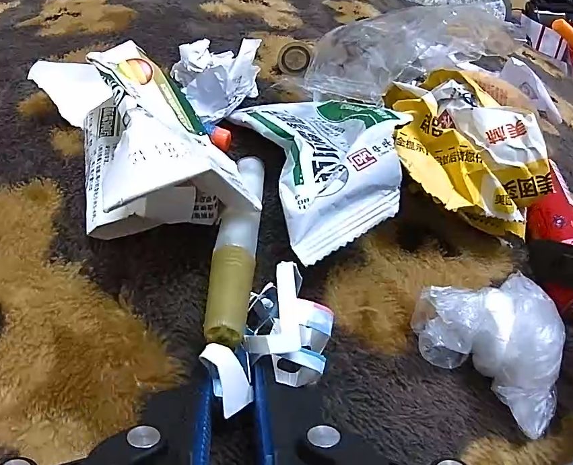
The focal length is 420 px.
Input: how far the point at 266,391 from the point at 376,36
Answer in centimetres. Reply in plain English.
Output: The point at 266,391 and the point at 376,36 sit about 14.6 centimeters from each other.
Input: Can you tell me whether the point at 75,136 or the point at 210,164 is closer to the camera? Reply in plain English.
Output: Of the point at 75,136 and the point at 210,164, the lower depth value goes to the point at 210,164.
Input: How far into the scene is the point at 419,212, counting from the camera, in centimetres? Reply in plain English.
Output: The point at 419,212 appears at a camera distance of 18.9 centimeters.
